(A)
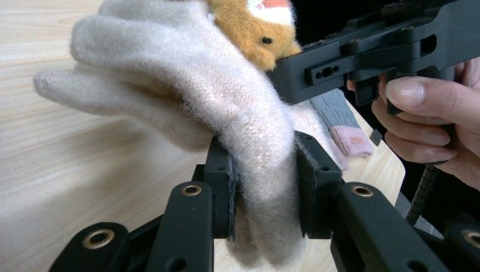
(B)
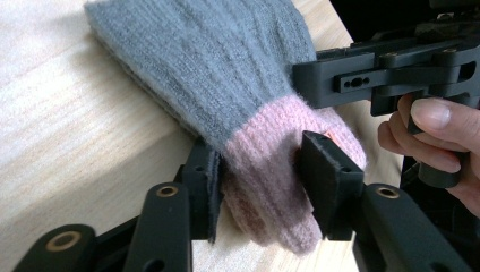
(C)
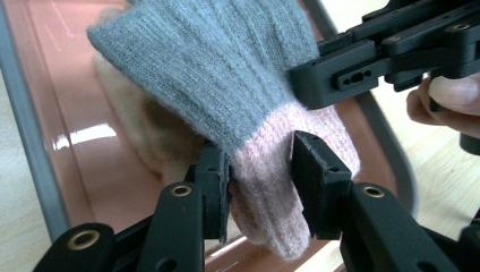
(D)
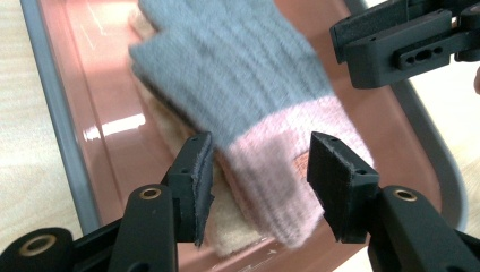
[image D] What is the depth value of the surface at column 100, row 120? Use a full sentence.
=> In camera coordinates, the surface at column 100, row 120 has a depth of 6.6 inches.
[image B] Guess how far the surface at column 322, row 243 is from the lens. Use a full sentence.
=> The camera sees the surface at column 322, row 243 at a depth of 5.7 inches.
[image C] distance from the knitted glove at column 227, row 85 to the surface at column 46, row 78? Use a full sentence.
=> The 3D distance between the knitted glove at column 227, row 85 and the surface at column 46, row 78 comes to 5.5 inches.
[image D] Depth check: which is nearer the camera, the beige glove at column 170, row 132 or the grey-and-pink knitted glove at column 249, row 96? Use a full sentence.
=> Of the two, the beige glove at column 170, row 132 and the grey-and-pink knitted glove at column 249, row 96, the one nearest the camera is the grey-and-pink knitted glove.
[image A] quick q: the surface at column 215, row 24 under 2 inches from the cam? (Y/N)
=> N
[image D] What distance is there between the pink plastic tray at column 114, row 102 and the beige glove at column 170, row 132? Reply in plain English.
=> Straight-line distance, the pink plastic tray at column 114, row 102 to the beige glove at column 170, row 132: 1.8 inches.
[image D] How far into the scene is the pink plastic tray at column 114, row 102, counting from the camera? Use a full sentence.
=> Measured from the camera, the pink plastic tray at column 114, row 102 is 6.9 inches away.
